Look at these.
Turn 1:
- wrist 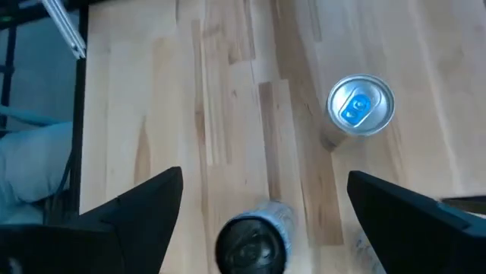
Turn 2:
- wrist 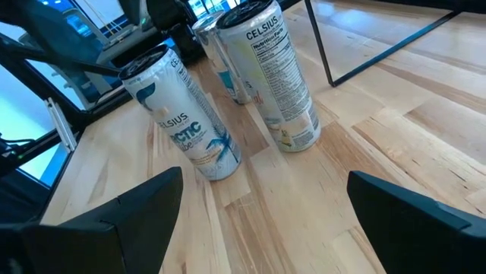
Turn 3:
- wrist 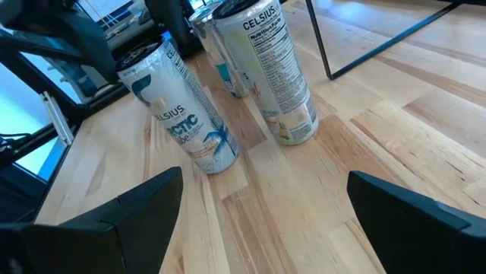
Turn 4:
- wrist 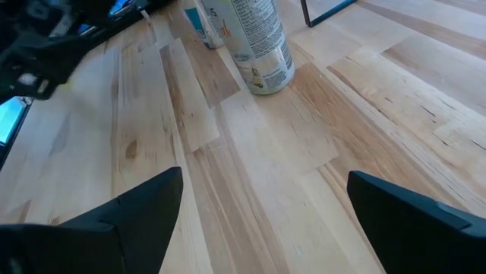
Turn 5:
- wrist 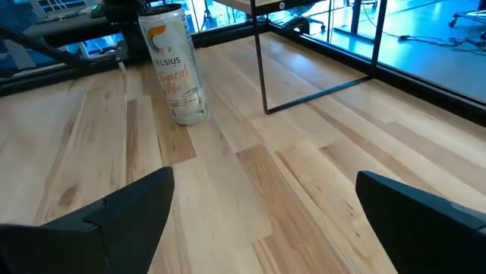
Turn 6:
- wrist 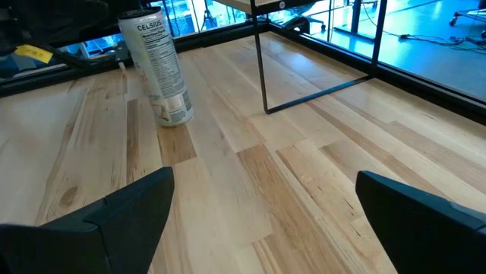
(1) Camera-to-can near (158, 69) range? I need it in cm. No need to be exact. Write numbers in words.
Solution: Thirty-two centimetres.
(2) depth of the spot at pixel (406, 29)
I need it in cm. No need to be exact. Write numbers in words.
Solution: Two hundred ninety-nine centimetres.
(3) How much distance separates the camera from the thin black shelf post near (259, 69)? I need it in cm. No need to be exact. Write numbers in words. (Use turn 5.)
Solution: Thirty-three centimetres.
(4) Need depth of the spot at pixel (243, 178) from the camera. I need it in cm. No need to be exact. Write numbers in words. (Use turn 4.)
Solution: Twenty-two centimetres.
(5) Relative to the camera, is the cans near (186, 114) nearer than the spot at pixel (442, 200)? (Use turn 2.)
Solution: No.
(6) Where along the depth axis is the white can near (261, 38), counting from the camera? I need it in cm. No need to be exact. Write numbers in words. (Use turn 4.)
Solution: Twenty-two centimetres.
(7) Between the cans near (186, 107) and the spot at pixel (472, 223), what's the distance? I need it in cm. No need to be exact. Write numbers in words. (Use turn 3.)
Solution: Twenty-two centimetres.
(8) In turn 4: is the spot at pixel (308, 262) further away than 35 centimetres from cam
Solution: No.
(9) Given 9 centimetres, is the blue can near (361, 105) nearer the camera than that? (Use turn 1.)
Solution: No.
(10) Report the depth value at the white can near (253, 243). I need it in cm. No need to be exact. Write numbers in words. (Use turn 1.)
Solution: Eighteen centimetres.
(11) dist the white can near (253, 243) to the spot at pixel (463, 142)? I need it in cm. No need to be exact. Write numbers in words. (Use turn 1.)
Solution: Twenty-nine centimetres.
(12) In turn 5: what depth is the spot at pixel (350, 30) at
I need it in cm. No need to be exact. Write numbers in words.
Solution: Three hundred twenty-nine centimetres.
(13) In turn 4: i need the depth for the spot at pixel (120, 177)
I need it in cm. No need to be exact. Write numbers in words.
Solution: Twenty-eight centimetres.
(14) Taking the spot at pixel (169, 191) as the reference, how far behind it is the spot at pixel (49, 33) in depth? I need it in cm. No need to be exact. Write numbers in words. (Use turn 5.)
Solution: Seventy-seven centimetres.
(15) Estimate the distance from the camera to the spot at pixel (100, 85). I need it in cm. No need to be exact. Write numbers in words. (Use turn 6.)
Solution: Fifty-six centimetres.
